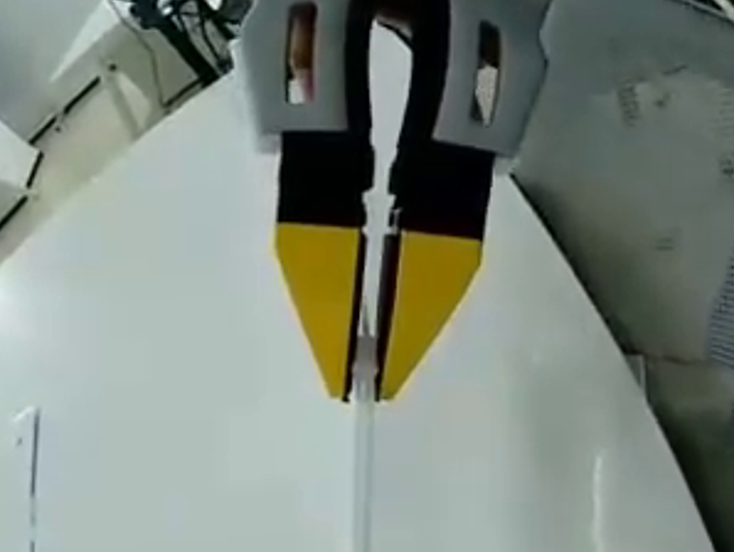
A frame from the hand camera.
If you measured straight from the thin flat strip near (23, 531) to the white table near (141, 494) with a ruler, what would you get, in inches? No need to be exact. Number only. 9
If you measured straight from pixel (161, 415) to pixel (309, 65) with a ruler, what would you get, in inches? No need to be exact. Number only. 15
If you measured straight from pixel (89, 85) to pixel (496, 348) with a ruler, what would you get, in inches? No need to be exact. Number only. 190
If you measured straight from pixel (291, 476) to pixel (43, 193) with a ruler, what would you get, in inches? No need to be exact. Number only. 147
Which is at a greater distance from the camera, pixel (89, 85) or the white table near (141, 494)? pixel (89, 85)
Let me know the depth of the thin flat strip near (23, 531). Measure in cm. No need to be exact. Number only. 44
